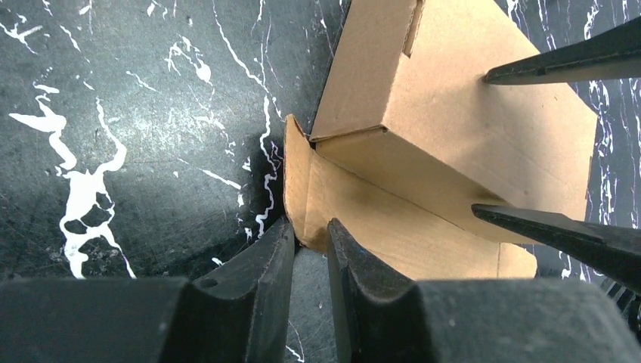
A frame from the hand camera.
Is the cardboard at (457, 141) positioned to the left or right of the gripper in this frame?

Right

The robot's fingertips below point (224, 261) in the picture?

No

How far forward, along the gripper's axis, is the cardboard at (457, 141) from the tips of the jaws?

2.0 cm

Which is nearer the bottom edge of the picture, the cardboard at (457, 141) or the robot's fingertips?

The robot's fingertips

